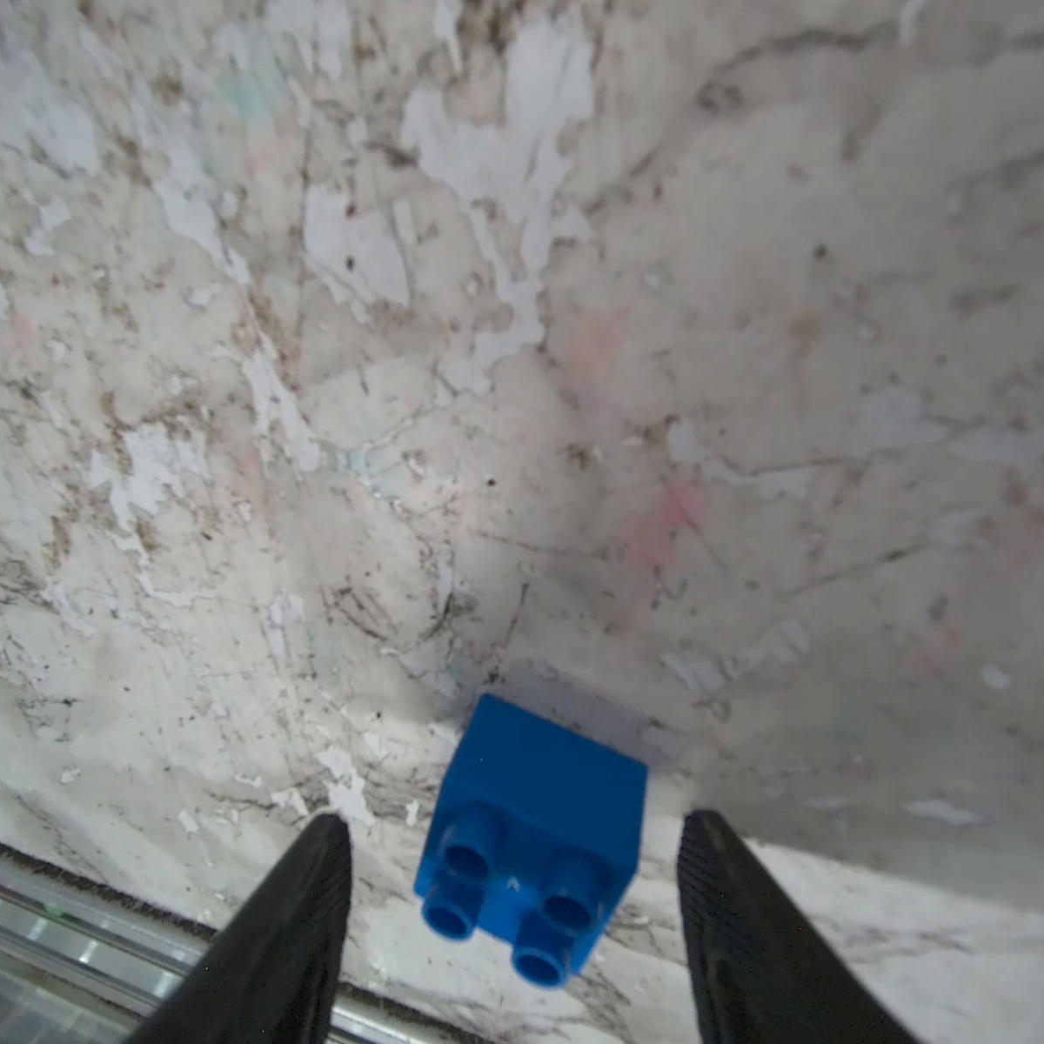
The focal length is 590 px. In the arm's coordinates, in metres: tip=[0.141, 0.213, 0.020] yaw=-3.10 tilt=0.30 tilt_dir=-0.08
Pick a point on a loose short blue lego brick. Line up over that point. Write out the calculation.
Loose short blue lego brick: at (532, 836)
Spot straight below the gripper: (502, 852)
Error right in the image ≈ 0.005 m
Error up in the image ≈ 0.009 m
Image right, in the arm's axes = (cos(yaw), sin(yaw)) = (cos(-3.10), sin(-3.10)) = (-0.999, -0.042)
Image up, in the arm's axes = (-sin(yaw), cos(yaw)) = (0.042, -0.999)
Move = error right × image right + error up × image up = 0.005 × (-0.999, -0.042) + 0.009 × (0.042, -0.999) = (-0.005, -0.009) m
Goal = tip + move = (0.141, 0.213) + (-0.005, -0.009) = (0.136, 0.204) m
Distance to move = √((-0.005)² + (-0.009)²) = 0.010 m
Lined up before moving (within 0.02 m)? 0.010 < 0.02, so yes
